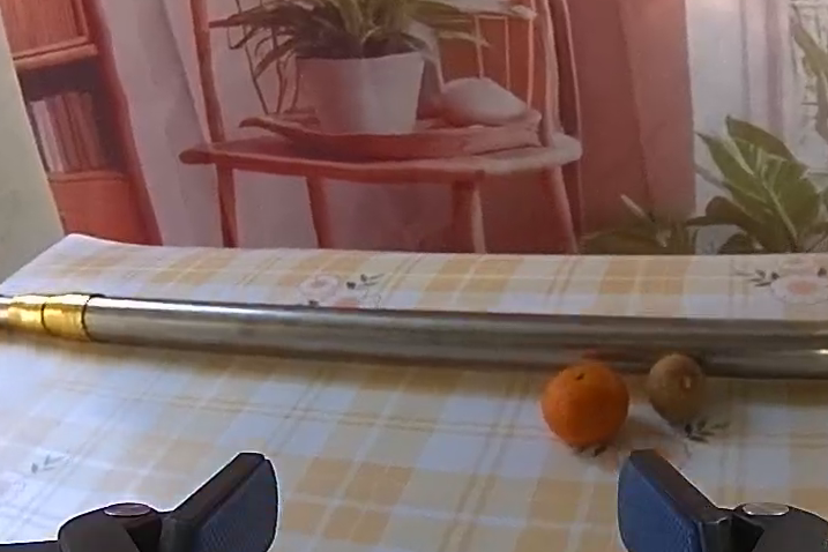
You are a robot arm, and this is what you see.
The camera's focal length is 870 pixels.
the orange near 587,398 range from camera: 0.362 m
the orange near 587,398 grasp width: 0.038 m
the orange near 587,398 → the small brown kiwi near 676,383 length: 0.041 m
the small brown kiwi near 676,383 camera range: 0.367 m
